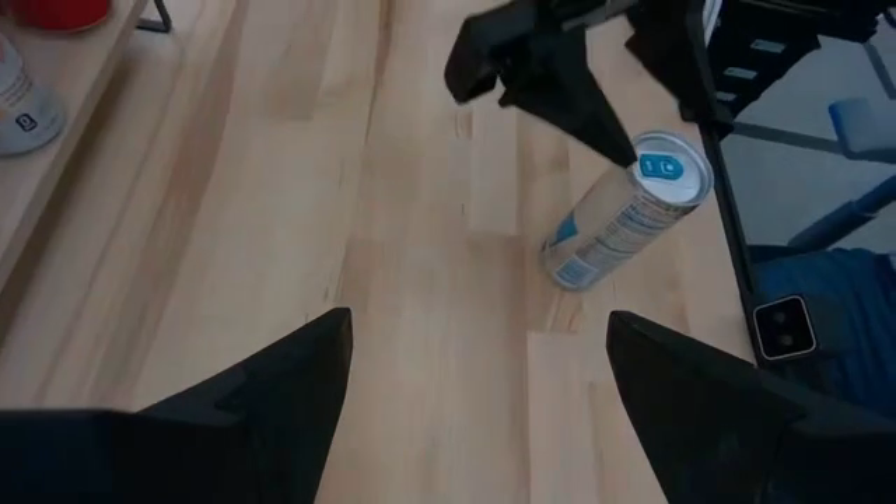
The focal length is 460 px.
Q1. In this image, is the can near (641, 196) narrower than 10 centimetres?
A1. yep

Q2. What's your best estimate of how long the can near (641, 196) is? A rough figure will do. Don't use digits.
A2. thirteen centimetres

